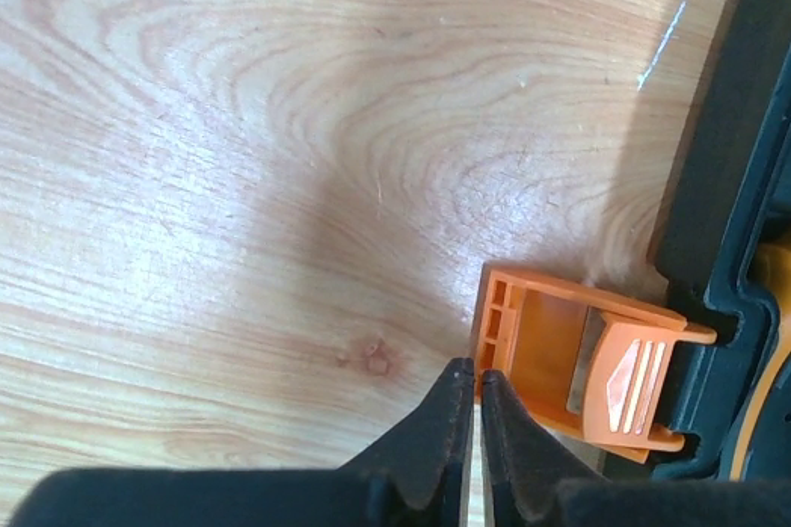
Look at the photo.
Prompt: How far into the scene is the orange latch at (536, 316), counting from the camera? In centimeters, please. No need to be exact. Tell me briefly.
Response: Looks like 15 cm.

Prompt: Within 5 cm, is the end effector aimed at the orange latch at (536, 316)? Write 1 for yes and 0 for no.
Response: 1

